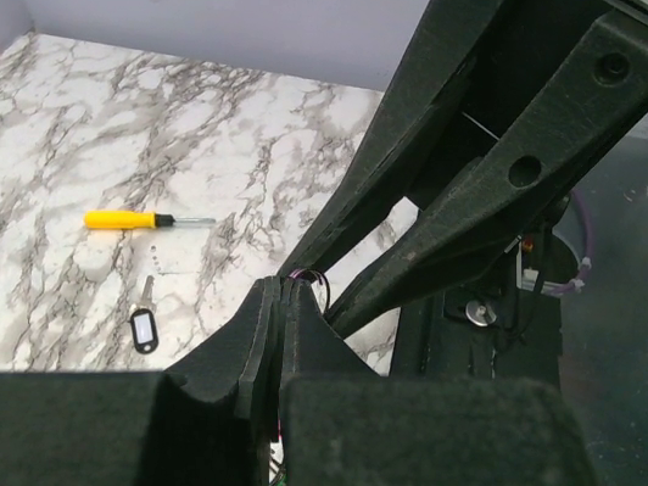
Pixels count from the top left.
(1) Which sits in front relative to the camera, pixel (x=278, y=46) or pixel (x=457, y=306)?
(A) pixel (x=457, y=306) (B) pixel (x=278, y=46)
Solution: A
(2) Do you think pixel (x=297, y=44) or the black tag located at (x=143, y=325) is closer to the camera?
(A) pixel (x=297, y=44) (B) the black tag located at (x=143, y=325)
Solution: B
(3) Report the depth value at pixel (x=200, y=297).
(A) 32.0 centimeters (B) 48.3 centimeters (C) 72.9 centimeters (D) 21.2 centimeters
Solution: B
